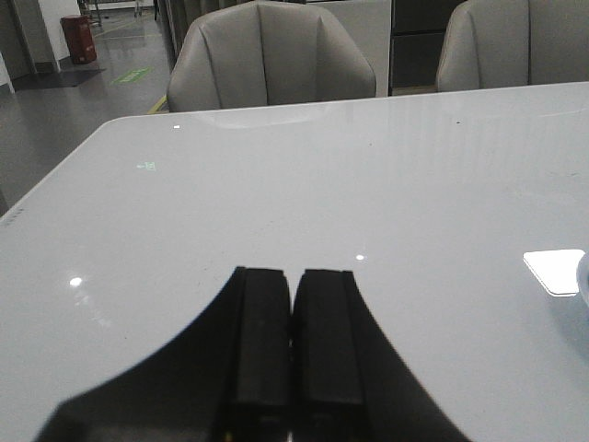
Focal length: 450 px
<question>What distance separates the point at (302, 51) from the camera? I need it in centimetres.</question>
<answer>Roughly 110 cm.</answer>
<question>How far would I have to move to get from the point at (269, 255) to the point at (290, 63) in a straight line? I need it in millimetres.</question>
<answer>Roughly 786 mm.</answer>
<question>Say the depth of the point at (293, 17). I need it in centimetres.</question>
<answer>Roughly 110 cm.</answer>
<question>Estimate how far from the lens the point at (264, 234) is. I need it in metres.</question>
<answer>Roughly 0.47 m.</answer>
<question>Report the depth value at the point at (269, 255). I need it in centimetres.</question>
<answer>Roughly 43 cm.</answer>
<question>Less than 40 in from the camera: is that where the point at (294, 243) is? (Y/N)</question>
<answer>Y.</answer>
